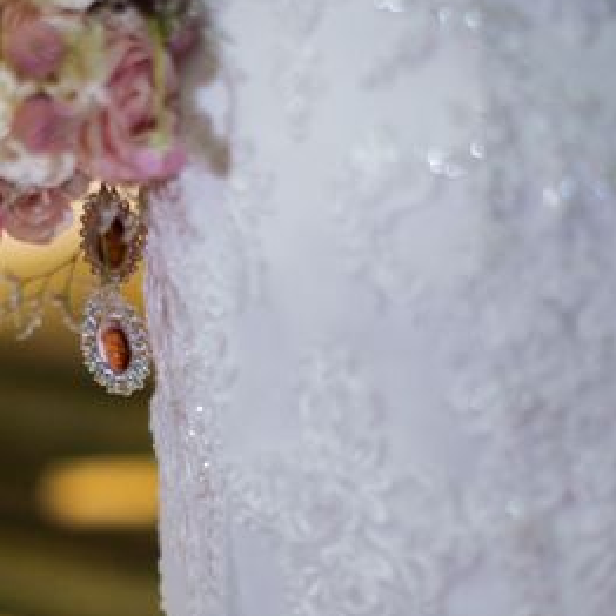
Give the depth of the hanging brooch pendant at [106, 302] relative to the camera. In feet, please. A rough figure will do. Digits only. 5
